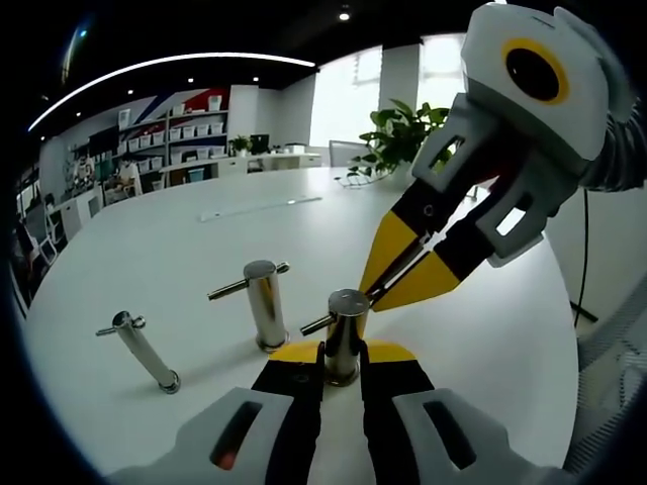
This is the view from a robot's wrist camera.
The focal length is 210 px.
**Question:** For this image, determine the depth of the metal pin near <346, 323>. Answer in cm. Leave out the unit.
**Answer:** 9.6

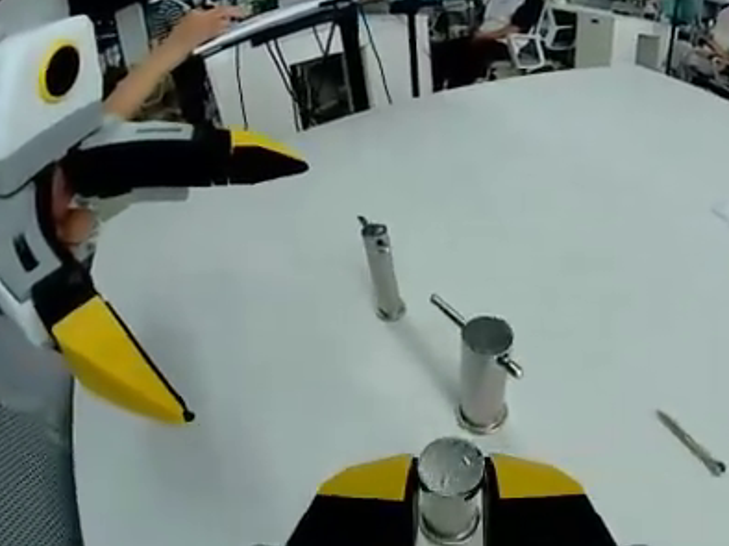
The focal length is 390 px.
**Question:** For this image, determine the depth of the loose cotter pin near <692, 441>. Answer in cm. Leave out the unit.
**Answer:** 13.3

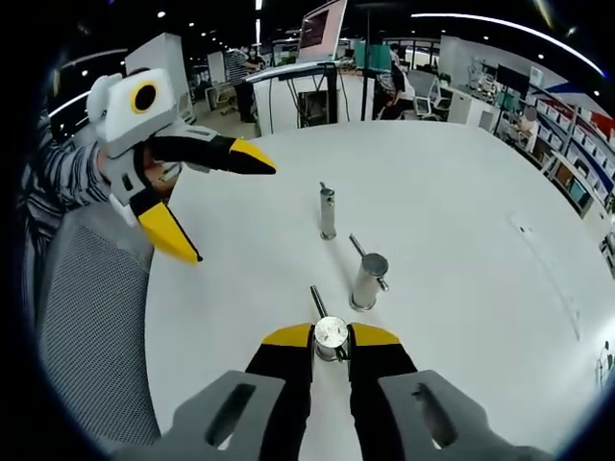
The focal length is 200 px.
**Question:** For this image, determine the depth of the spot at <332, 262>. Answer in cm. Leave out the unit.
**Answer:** 21.3

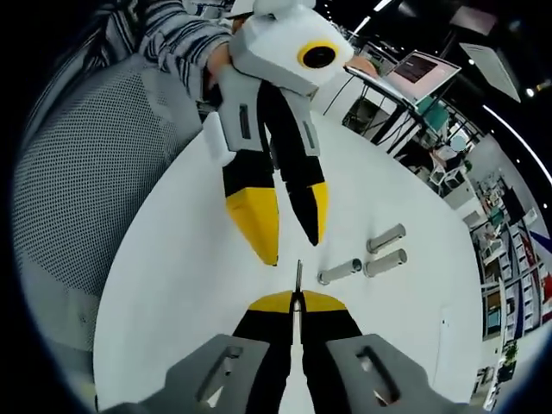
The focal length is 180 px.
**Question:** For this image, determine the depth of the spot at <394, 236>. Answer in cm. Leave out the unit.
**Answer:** 21.9

